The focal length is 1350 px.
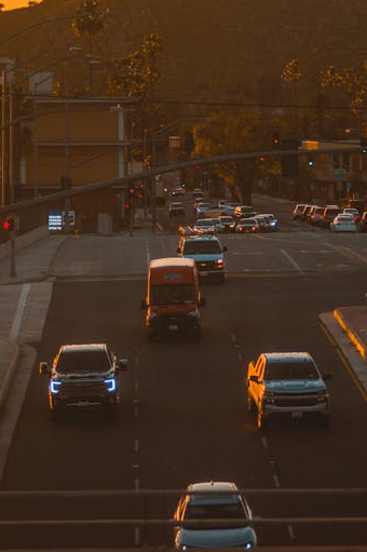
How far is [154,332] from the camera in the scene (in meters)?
51.5

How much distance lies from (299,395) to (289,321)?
18711mm

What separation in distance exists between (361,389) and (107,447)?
10.1 meters

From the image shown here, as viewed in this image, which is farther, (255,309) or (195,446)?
(255,309)

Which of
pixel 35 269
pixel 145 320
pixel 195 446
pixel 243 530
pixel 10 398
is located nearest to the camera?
pixel 243 530

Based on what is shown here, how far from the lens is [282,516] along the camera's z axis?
26.9m

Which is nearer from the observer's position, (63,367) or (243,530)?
(243,530)

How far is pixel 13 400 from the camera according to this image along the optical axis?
41586 millimetres

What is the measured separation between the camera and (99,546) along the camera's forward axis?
83.1 ft

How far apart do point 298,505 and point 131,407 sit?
12761mm

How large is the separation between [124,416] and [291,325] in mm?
16498

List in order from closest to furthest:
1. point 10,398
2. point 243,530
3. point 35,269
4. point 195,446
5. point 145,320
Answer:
point 243,530
point 195,446
point 10,398
point 145,320
point 35,269

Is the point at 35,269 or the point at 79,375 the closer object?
the point at 79,375

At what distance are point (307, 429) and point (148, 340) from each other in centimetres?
1571

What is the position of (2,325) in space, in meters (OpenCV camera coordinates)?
(-7.47, 2.05, 56.07)

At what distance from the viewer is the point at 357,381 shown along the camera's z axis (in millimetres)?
42815

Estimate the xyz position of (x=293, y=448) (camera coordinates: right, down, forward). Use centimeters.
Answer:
(277, 437, 3428)

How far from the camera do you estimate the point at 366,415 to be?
37.9 m

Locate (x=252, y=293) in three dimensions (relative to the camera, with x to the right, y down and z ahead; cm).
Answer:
(326, 82, 6435)

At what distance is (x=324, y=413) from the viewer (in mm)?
36409

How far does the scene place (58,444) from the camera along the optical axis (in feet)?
116

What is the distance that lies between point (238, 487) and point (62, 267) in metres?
47.8

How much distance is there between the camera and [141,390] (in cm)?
4262
